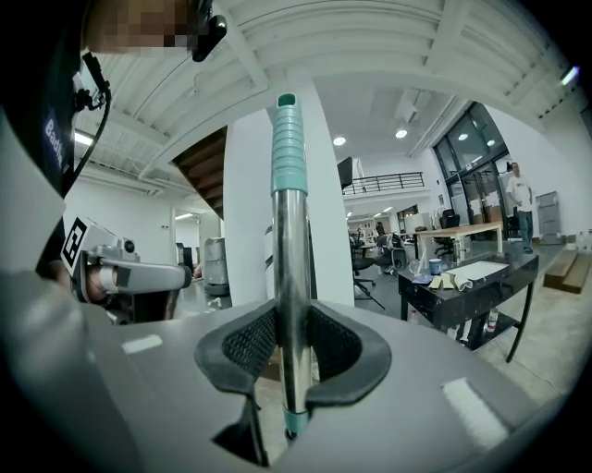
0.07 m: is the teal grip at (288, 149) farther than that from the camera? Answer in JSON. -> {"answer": true}
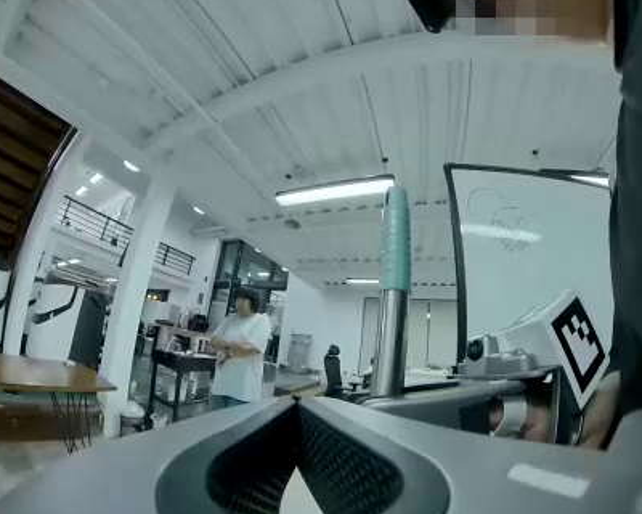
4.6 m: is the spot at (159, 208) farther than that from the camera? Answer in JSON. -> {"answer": false}
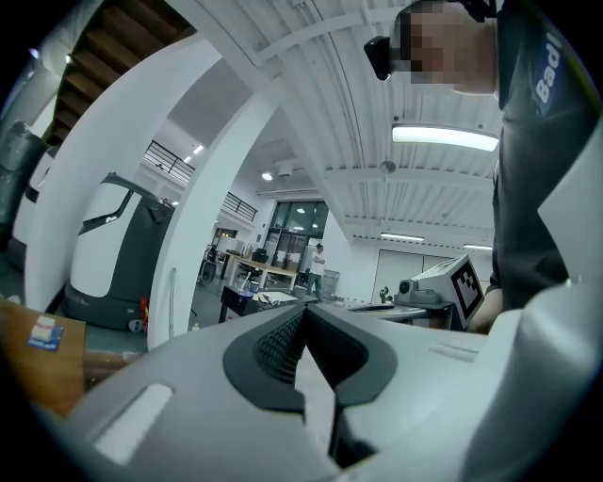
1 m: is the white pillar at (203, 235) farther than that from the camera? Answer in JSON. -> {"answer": false}
